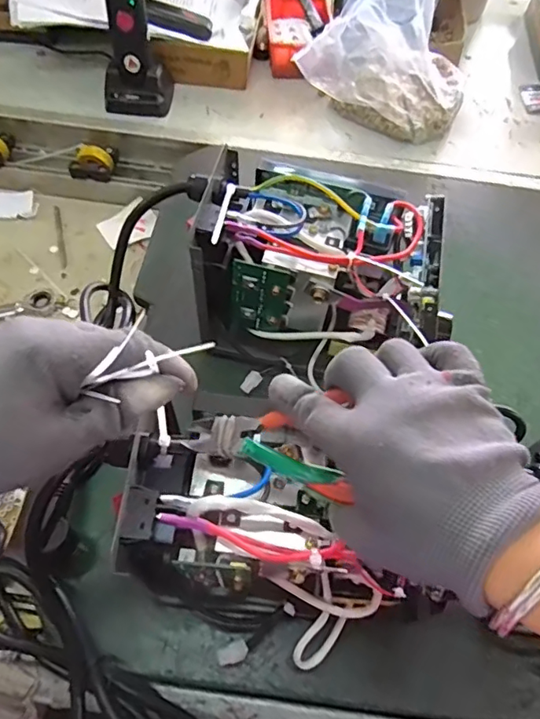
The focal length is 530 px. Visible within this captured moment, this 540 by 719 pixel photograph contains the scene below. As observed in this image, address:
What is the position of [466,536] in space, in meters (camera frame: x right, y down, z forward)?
(0.077, 0.070, 0.206)

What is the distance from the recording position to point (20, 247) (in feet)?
2.23

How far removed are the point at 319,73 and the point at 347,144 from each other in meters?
0.10

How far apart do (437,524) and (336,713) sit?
0.857 ft

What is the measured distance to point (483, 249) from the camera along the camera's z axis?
631 millimetres

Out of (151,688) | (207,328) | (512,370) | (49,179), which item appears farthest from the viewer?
(49,179)

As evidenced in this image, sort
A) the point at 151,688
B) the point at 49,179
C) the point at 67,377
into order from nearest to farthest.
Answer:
the point at 67,377
the point at 151,688
the point at 49,179

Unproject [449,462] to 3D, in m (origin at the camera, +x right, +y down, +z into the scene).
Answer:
(0.074, 0.043, 0.217)

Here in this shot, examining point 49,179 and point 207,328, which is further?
point 49,179

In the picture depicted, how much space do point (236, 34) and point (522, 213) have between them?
0.50 meters

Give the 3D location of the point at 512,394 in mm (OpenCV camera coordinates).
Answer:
(247, 36, 533)

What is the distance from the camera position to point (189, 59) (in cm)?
73.0

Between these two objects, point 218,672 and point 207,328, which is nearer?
point 218,672

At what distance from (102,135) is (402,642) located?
712 mm

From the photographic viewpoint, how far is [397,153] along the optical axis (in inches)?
27.90

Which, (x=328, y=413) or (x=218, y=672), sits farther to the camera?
(x=218, y=672)

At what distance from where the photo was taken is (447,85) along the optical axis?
2.365 feet

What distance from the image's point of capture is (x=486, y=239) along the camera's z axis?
63.9 cm

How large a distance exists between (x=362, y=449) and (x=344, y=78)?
2.164 ft

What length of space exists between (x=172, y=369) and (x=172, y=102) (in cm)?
60.1

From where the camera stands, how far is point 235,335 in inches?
19.96

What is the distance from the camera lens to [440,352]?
0.882ft

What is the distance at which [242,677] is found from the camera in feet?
1.30
